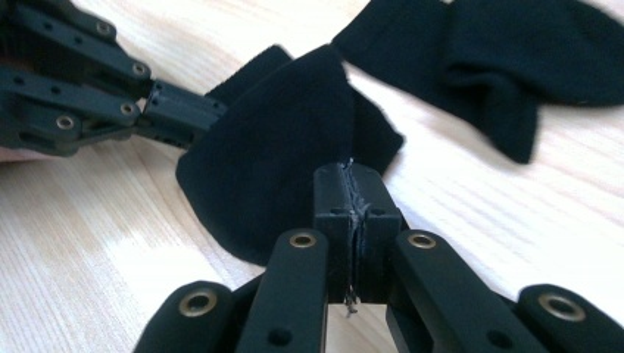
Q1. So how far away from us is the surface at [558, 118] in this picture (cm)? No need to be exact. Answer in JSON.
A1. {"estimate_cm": 15}

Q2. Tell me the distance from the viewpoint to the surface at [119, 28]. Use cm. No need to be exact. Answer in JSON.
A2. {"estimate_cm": 24}

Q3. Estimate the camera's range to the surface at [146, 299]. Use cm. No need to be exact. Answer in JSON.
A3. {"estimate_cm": 14}

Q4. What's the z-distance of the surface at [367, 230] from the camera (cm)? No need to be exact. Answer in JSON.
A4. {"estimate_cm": 8}

